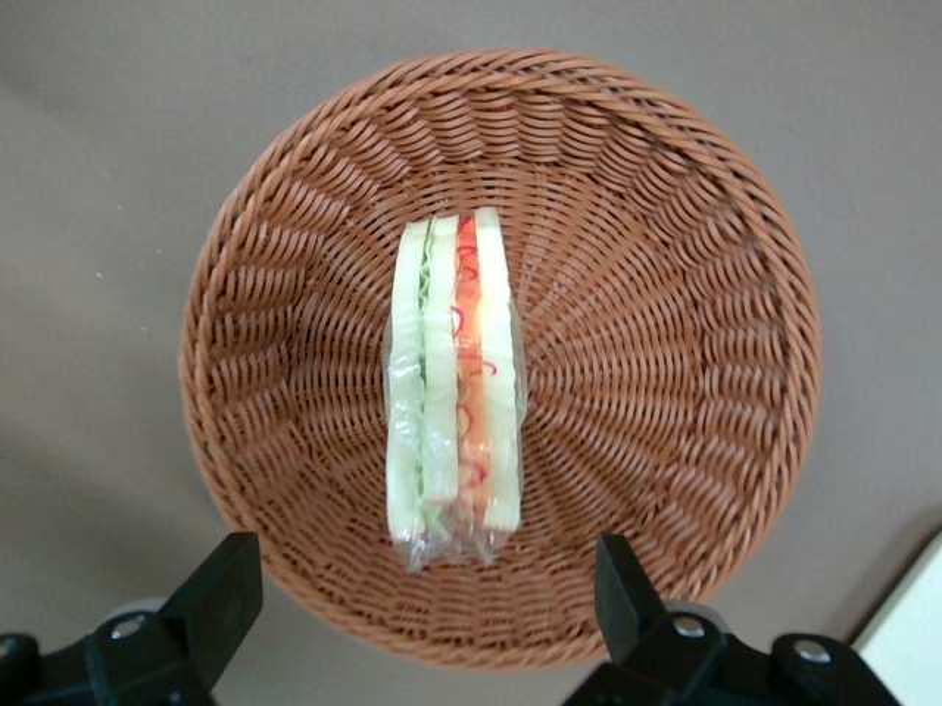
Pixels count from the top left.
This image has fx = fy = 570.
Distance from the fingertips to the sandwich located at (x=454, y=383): 68mm.
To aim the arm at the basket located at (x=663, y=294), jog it 110mm to the right and 64mm up.
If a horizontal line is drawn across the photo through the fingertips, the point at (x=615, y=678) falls below it.
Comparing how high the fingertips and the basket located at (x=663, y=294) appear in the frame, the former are lower.
